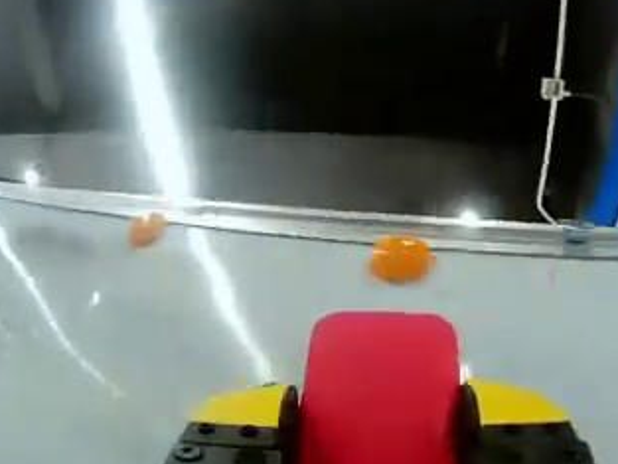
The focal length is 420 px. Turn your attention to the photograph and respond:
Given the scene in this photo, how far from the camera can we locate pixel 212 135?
202.6 centimetres

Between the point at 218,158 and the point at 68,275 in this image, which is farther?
the point at 218,158

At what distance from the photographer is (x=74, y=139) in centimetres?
245.7

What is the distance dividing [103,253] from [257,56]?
165.8 centimetres

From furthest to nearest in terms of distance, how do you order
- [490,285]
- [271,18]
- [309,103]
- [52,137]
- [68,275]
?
1. [52,137]
2. [309,103]
3. [271,18]
4. [68,275]
5. [490,285]

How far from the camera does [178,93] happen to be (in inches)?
75.68

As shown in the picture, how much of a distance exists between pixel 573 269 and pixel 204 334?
0.168 metres

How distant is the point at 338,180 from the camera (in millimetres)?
1952

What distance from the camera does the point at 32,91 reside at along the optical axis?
2380mm

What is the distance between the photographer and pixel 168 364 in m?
0.166

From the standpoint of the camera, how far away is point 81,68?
6.755 feet

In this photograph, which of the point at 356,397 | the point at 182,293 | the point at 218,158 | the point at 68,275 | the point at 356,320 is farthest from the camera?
the point at 218,158

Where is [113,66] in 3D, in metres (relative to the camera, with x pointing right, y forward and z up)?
(-1.104, 1.967, 0.867)

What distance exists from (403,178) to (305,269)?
1.734 metres

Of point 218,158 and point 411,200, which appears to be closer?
point 411,200

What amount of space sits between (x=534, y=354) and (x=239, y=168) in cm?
201.6

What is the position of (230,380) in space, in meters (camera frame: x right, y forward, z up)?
(-0.032, 0.155, -0.058)

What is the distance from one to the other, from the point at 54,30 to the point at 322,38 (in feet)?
5.739

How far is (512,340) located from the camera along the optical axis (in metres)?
0.142

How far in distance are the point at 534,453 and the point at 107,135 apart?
104.18 inches

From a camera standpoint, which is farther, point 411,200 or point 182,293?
point 411,200

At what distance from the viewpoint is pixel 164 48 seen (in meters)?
1.783

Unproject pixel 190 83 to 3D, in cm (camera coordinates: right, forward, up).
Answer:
(-59.5, 187.5, 70.1)
